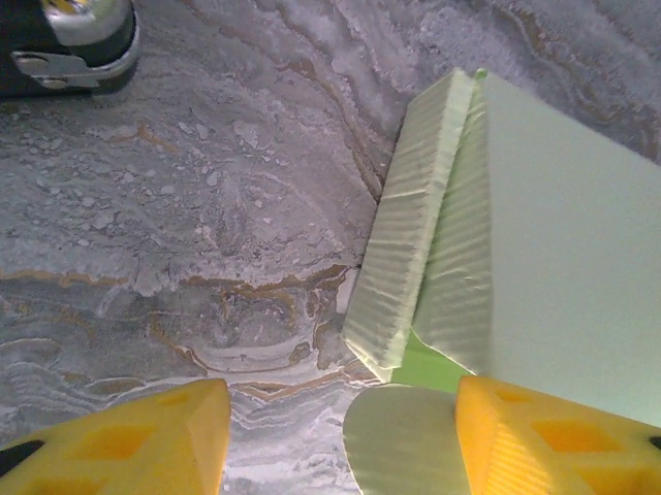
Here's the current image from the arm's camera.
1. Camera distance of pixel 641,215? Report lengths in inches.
6.0 in
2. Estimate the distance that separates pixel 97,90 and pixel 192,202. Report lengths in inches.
1.8 in
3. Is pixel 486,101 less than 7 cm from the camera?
No
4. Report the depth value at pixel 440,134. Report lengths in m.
0.130 m
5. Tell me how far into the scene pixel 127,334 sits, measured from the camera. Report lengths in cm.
13.7 cm
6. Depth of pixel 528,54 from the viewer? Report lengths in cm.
19.5 cm
